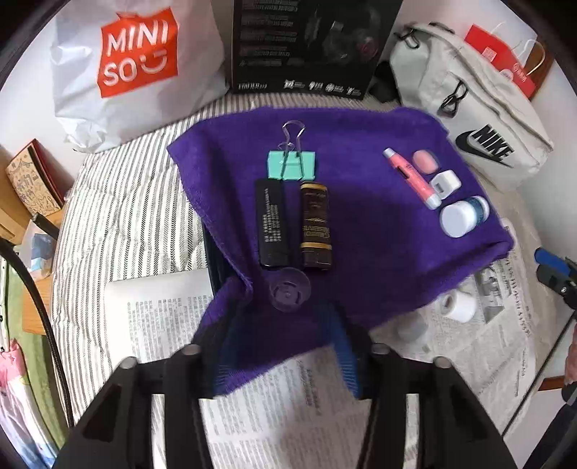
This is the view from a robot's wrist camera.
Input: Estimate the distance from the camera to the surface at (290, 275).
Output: about 0.147 m
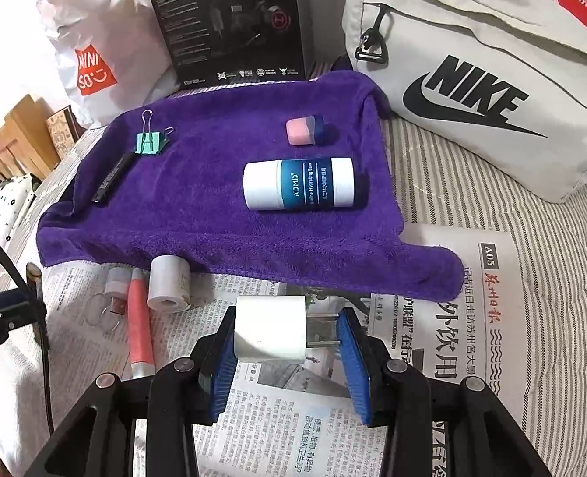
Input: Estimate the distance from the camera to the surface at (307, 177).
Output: about 0.174 m
